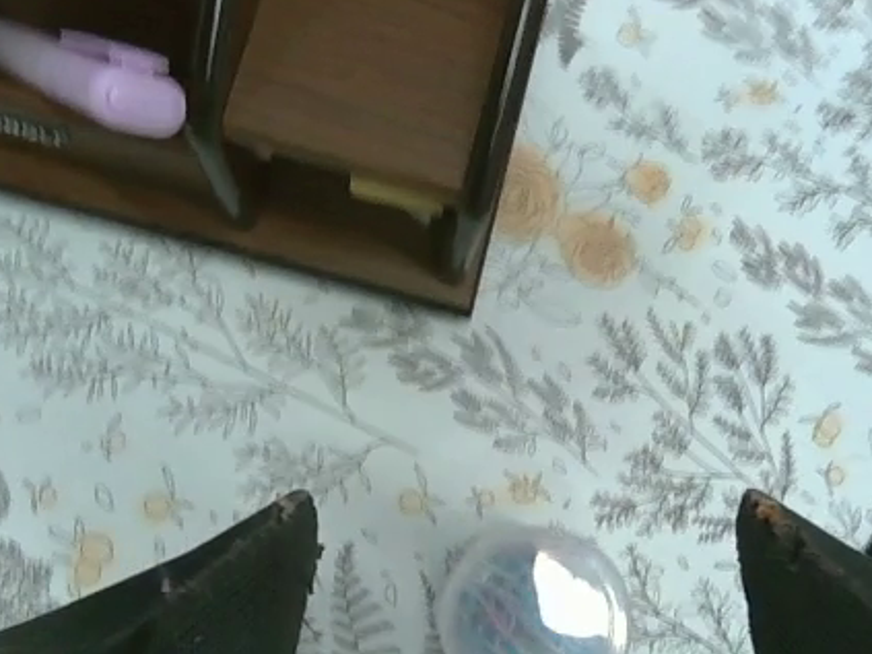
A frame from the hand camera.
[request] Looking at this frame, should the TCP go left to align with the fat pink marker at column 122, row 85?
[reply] Yes.
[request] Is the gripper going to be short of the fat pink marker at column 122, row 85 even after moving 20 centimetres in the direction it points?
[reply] No.
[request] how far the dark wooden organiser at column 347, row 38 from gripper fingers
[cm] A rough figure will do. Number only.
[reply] 15
